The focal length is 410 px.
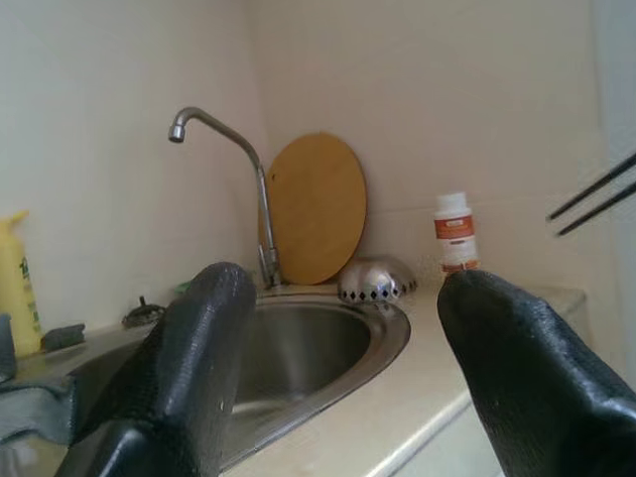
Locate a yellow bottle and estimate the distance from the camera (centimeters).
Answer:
(17, 285), 57.4 centimeters

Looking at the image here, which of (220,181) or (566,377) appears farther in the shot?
(220,181)

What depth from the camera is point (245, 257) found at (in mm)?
886

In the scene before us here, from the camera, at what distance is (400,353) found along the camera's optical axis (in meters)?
0.397

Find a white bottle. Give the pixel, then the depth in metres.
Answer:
(456, 232), 0.527 metres

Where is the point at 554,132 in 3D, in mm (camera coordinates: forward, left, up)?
(483, -282, 126)

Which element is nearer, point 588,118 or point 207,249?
point 588,118

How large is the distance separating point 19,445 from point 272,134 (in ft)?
2.295

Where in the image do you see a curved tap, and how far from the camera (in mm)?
[262, 193], 810 mm

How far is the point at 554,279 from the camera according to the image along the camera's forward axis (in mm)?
488

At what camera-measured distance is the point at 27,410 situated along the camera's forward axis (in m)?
0.393

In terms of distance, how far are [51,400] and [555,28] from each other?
0.698 m

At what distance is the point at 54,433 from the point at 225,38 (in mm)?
796

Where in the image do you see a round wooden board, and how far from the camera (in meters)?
[314,209], 0.800 meters

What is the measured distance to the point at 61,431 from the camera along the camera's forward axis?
38.8cm

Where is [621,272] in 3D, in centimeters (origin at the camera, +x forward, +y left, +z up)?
(43.8, -32.8, -3.7)

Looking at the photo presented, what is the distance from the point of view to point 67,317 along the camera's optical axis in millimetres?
649

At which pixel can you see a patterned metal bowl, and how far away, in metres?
[374, 281], 0.586 metres

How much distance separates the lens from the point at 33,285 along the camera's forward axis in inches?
24.51

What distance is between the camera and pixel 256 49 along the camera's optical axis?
911 millimetres

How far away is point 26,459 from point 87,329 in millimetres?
375

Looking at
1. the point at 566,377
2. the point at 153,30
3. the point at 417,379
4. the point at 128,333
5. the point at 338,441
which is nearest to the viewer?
the point at 566,377
